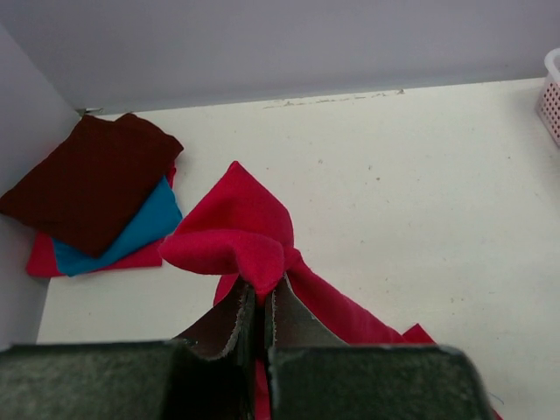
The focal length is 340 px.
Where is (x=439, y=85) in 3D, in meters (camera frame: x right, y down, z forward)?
(0.321, -0.265, 0.704)

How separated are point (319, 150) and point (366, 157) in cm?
8.7

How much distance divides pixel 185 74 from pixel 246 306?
663 millimetres

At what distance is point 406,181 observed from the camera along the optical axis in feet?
1.99

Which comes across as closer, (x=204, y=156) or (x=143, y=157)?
(x=143, y=157)

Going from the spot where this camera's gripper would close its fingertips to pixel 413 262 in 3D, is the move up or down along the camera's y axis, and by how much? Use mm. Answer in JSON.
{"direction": "down", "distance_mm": 55}

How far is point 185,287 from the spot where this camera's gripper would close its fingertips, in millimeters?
428

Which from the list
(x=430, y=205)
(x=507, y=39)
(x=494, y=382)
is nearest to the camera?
(x=494, y=382)

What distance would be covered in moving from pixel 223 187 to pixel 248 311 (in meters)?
0.07

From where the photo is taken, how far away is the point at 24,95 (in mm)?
585

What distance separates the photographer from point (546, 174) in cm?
60.1

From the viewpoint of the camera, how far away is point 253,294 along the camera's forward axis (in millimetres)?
107

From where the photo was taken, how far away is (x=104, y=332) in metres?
0.51

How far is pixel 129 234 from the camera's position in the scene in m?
0.54

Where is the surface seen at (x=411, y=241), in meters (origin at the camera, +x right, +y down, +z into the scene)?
(0.207, 0.048, 0.557)

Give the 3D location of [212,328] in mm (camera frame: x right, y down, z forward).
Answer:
(-17, 27, 81)

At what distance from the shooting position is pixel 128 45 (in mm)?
594

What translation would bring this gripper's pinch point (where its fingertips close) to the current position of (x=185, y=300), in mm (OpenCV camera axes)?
(-147, 112, 381)

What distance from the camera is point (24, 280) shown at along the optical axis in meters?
0.55

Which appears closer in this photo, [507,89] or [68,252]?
[68,252]

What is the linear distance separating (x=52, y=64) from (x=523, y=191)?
87.5cm

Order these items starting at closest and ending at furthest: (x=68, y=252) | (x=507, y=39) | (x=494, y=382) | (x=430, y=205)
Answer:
(x=494, y=382)
(x=68, y=252)
(x=430, y=205)
(x=507, y=39)

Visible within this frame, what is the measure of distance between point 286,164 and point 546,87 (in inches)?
19.22

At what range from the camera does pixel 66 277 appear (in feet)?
1.81

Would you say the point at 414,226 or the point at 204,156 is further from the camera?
the point at 204,156

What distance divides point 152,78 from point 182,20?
0.15m

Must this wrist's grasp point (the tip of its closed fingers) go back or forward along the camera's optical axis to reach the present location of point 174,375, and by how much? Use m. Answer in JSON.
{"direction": "back", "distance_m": 0.115}
